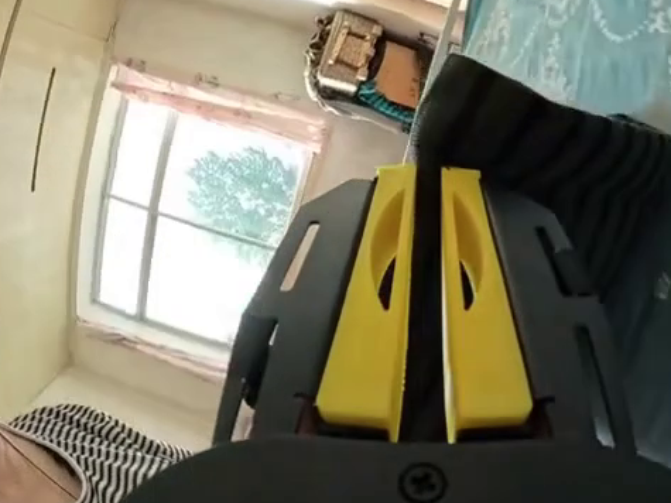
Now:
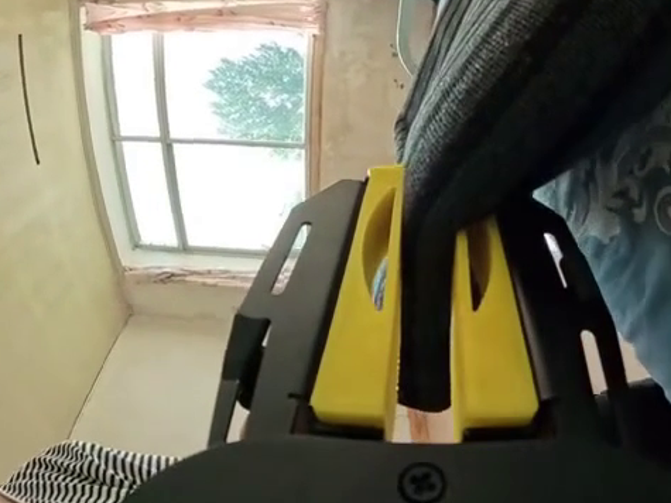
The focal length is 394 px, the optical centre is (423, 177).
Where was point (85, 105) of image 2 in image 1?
[89, 154]
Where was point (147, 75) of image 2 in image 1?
[153, 147]
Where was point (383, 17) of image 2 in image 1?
[378, 150]
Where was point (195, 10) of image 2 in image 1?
[216, 104]
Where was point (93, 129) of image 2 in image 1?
[89, 178]
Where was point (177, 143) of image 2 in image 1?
[162, 216]
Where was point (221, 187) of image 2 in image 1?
[189, 268]
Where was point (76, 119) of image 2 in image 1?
[77, 164]
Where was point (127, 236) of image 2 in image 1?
[89, 289]
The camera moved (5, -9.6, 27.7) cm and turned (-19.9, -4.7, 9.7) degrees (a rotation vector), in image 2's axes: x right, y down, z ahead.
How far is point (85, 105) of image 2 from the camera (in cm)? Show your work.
In image 1: (89, 154)
Lens distortion: too large to triangulate
Depth ≈ 276.2 cm
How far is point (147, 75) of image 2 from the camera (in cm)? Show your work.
In image 1: (153, 147)
Lens distortion: too large to triangulate
Depth ≈ 299.0 cm
